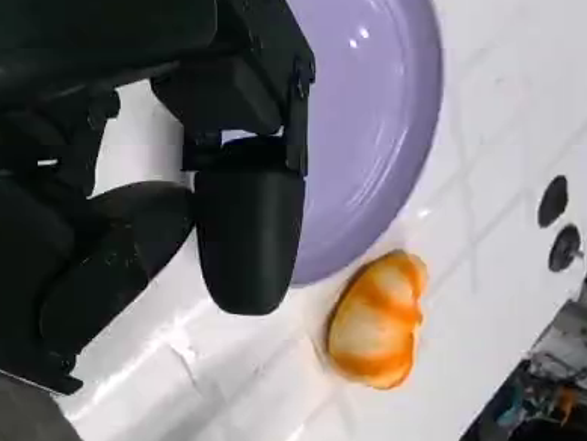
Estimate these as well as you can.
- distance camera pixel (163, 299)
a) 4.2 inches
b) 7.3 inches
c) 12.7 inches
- c
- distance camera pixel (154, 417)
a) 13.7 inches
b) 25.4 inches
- a
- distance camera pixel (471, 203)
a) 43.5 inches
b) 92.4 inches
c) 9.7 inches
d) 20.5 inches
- d
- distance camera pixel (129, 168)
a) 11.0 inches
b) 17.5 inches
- a
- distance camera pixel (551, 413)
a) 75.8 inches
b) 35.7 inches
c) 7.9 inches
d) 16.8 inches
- a
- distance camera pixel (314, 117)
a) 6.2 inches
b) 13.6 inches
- b
